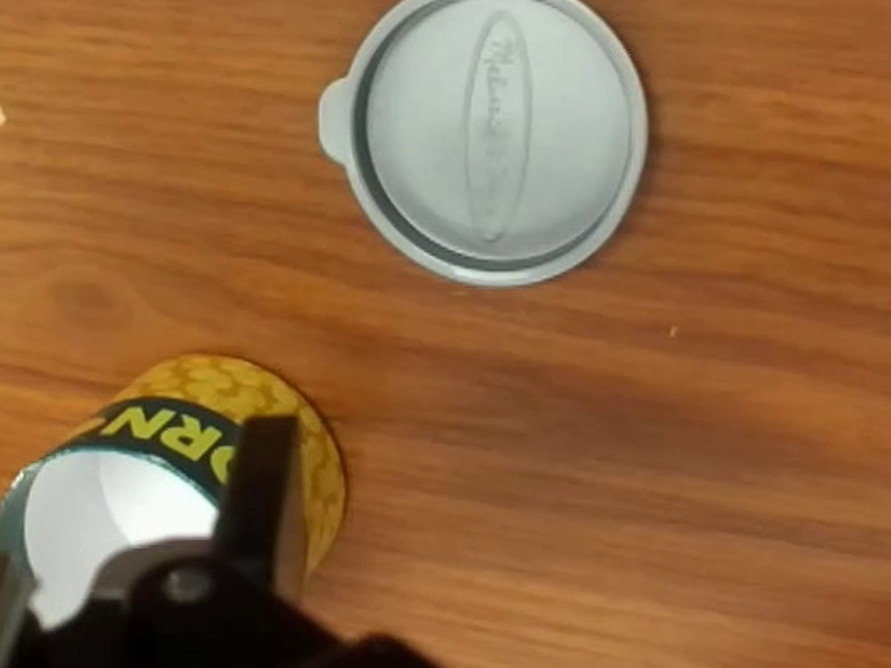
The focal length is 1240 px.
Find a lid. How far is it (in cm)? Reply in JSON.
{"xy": [484, 110], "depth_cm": 26.1}
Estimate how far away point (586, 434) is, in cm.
28.0
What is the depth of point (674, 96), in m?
0.25
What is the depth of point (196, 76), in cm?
28.0
